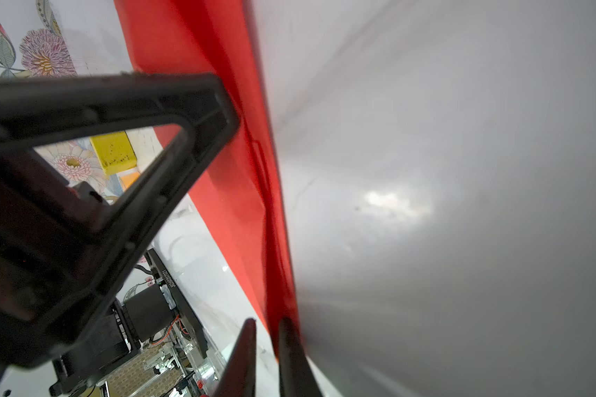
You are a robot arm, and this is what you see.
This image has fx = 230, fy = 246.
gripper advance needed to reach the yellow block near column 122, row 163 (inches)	6
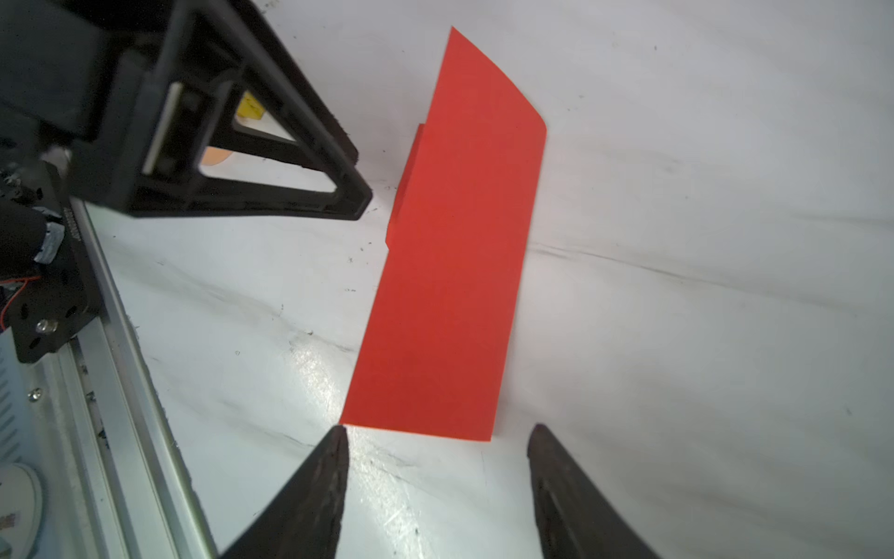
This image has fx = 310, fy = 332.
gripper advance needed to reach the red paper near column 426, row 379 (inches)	2
